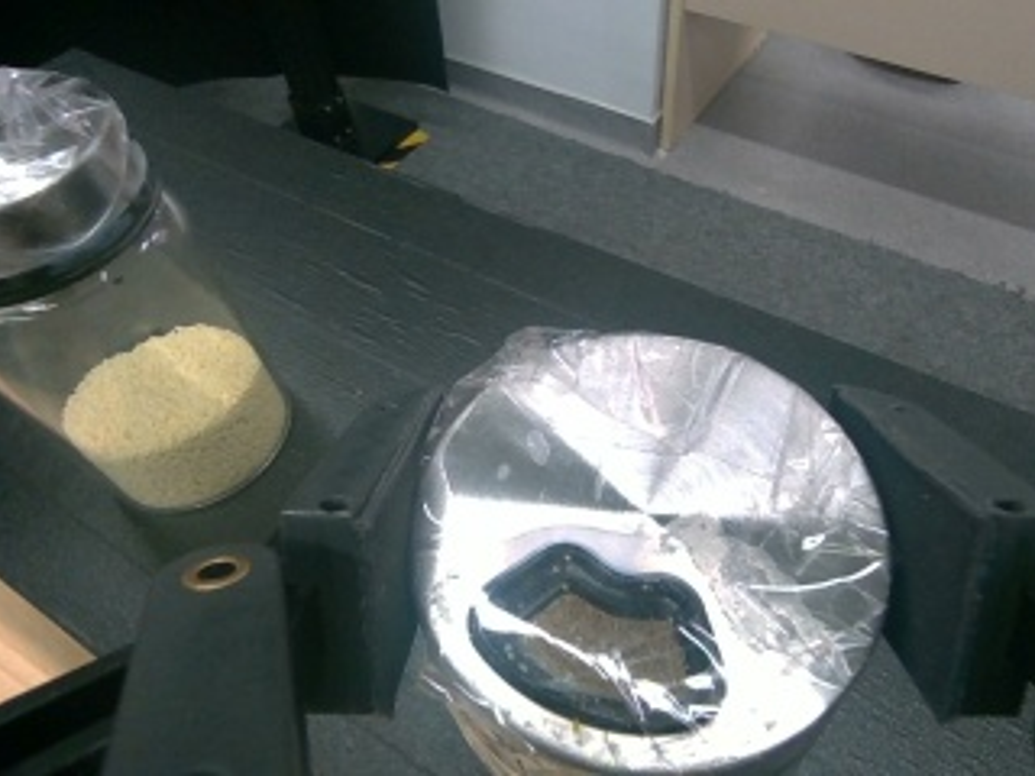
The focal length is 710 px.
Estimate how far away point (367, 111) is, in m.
1.785
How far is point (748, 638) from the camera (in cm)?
7.4
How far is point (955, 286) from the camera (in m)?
1.471
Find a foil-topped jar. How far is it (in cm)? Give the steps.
Pixel: (651, 499)
Endpoints: (415, 552), (884, 552)
Size in pixels = 884 - 415 = 469 px
Physical size ~ 5.3 cm
Distance = focal length * physical size / size in pixels = 710 * 5.3 / 469 = 8.0 cm
